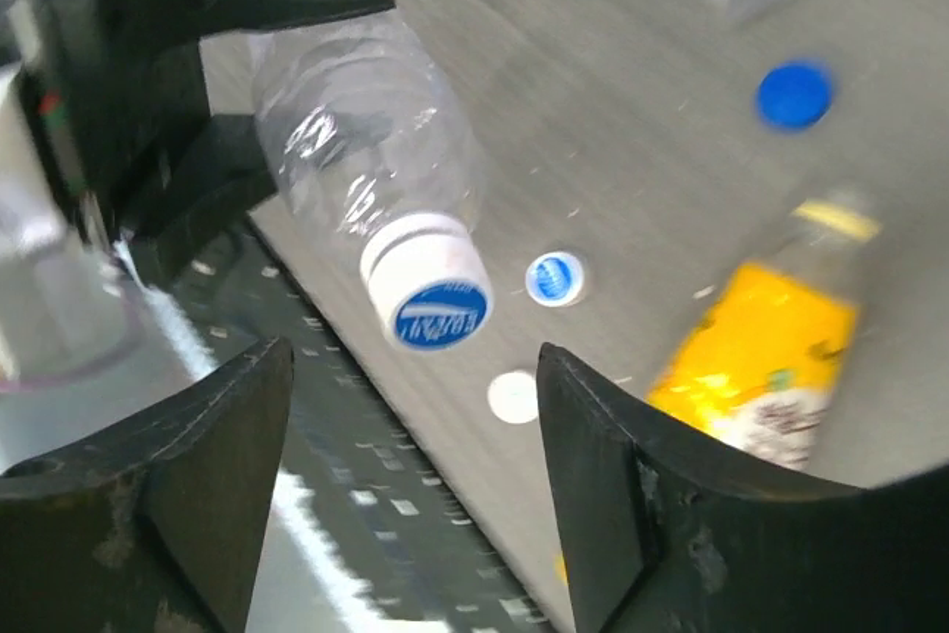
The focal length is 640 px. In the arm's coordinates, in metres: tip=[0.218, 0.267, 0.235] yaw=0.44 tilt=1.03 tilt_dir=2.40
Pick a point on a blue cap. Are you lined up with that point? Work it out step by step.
Blue cap: pixel (794, 90)
Going straight down, the gripper lands at: (436, 351)
Offset right in the picture ~ 0.075 m
Offset up in the picture ~ 0.110 m
Picture right, in the arm's axes = (cos(yaw), sin(yaw)) = (cos(0.44), sin(0.44)) = (0.905, 0.426)
Picture up, in the arm's axes = (-sin(yaw), cos(yaw)) = (-0.426, 0.905)
Move = offset right * picture right + offset up * picture up = 0.075 * (0.905, 0.426) + 0.110 * (-0.426, 0.905) = (0.021, 0.132) m
Target = tip + move = (0.218, 0.267) + (0.021, 0.132) = (0.239, 0.399) m
Distance to move = sqrt(0.021**2 + 0.132**2) = 0.134 m
Lined up (within 0.02 m)? 0.134 >= 0.02, so no
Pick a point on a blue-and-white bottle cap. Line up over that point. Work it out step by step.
Blue-and-white bottle cap: pixel (556, 279)
Going straight down, the gripper lands at: (436, 351)
Offset right in the picture ~ -0.039 m (measured in the arm's xy plane; from this camera angle, the point appears right of the landing spot)
Offset up in the picture ~ 0.026 m
Picture right, in the arm's axes = (cos(yaw), sin(yaw)) = (cos(0.44), sin(0.44)) = (0.905, 0.426)
Picture up, in the arm's axes = (-sin(yaw), cos(yaw)) = (-0.426, 0.905)
Move = offset right * picture right + offset up * picture up = -0.039 * (0.905, 0.426) + 0.026 * (-0.426, 0.905) = (-0.046, 0.007) m
Target = tip + move = (0.218, 0.267) + (-0.046, 0.007) = (0.172, 0.274) m
Distance to move = sqrt((-0.046)**2 + 0.007**2) = 0.047 m
Lined up before the move (within 0.02 m)? 0.047 >= 0.02, so no
